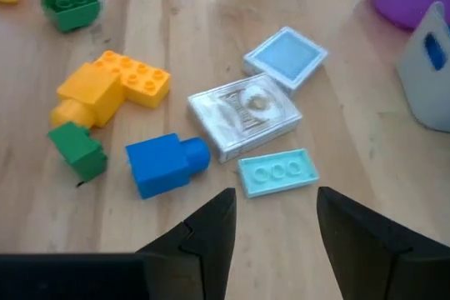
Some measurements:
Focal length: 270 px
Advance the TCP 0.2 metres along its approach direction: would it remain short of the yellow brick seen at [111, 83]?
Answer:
no
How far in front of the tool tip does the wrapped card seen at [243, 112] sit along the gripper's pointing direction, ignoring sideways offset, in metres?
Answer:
about 0.148 metres
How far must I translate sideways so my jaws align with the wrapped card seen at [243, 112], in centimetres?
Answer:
left: 1.7 centimetres
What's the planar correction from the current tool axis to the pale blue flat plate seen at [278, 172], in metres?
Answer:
right: 0.014 metres / down: 0.044 metres
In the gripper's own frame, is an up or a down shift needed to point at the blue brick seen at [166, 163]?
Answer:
down
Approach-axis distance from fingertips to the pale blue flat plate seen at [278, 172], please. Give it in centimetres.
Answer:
about 11.6 centimetres
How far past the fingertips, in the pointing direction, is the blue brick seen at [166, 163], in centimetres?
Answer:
about 8.1 centimetres
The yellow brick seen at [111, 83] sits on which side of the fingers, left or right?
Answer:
left
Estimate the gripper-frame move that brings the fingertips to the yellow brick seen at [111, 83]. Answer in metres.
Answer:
left: 0.125 metres / up: 0.030 metres / forward: 0.129 metres
